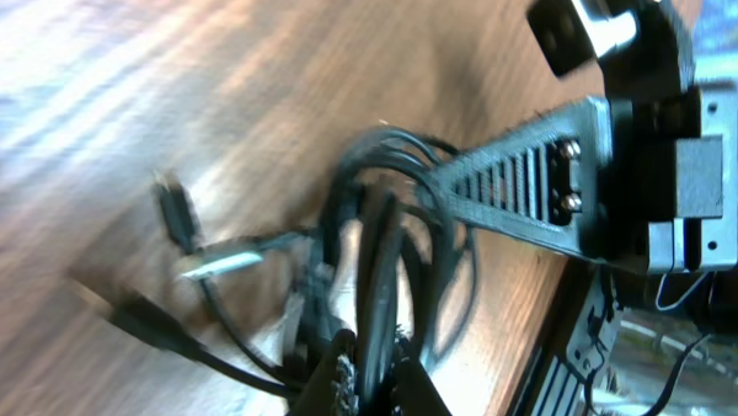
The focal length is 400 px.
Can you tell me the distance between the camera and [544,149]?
160 millimetres

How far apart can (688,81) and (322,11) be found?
0.553 ft

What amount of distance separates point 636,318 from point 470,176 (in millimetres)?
253

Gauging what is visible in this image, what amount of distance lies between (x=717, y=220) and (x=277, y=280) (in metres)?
0.179

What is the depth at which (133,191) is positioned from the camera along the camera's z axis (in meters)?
0.162

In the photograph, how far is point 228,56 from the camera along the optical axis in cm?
18.2

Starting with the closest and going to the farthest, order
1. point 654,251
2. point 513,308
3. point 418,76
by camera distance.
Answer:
point 654,251 → point 418,76 → point 513,308

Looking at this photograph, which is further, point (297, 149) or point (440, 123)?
point (440, 123)

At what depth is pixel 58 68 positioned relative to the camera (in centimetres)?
14.8

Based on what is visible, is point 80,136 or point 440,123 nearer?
point 80,136

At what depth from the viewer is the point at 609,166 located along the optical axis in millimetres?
154

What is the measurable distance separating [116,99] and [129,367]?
10.8 cm

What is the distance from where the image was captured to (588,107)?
15.4 cm

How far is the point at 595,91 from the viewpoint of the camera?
1.231 ft

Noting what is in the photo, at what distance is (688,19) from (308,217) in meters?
0.583

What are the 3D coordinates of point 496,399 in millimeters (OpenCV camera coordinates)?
(98, 147, 301)

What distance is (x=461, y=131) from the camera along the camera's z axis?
0.271 metres

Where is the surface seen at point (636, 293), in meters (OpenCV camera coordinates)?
(0.206, 0.066, 0.299)

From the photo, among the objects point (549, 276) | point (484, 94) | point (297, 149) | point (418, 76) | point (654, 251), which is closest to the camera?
point (654, 251)

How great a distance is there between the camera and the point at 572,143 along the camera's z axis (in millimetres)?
155

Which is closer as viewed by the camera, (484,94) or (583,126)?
(583,126)

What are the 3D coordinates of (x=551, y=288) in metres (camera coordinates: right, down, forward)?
(0.159, 0.070, 0.341)

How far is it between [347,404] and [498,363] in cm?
27.4
